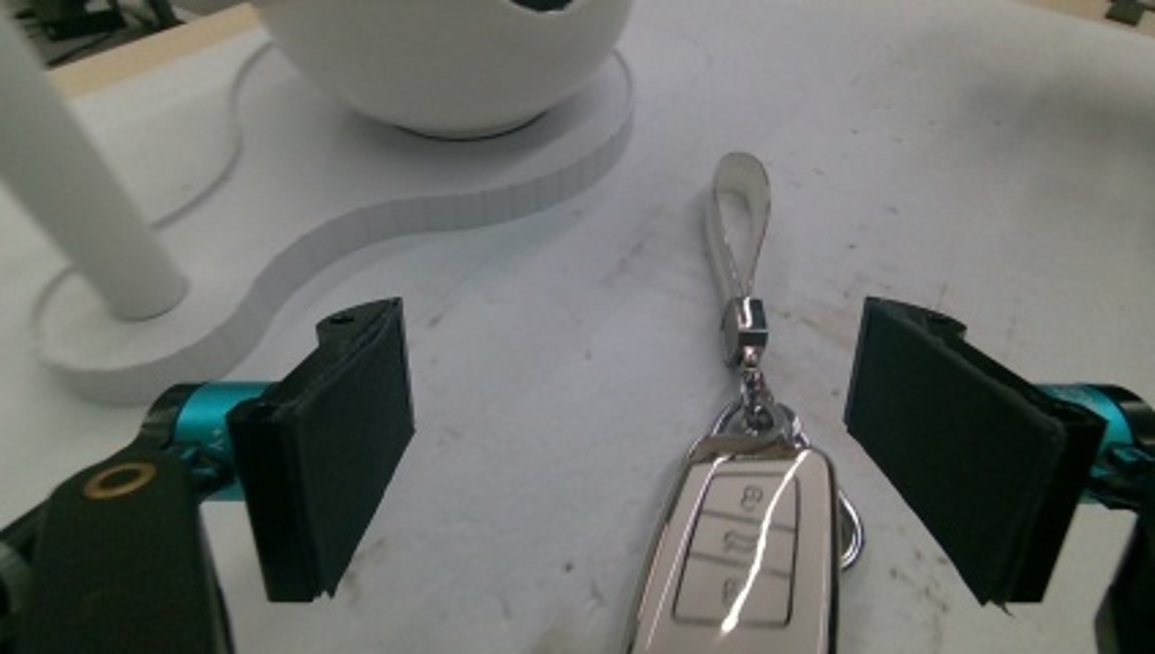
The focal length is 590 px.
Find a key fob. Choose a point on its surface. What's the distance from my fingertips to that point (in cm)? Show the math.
Where the fingertips would meet: pixel (628, 366), depth ≈ 11.4 cm
Key fob: pixel (739, 587), depth ≈ 12.2 cm
Ahead = object depth - fingertip depth = 12.2 - 11.4 = 0.8 cm
Right of the fingertips ≈ 2.4 cm
Down from the fingertips ≈ 4.6 cm
Total distance = sqrt(ahead^2 + right^2 + down^2) = sqrt(0.8^2 + 2.4^2 + 4.6^2) = 5.2 cm
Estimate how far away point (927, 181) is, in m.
0.247
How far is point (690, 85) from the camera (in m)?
0.288
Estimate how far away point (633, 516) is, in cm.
14.9
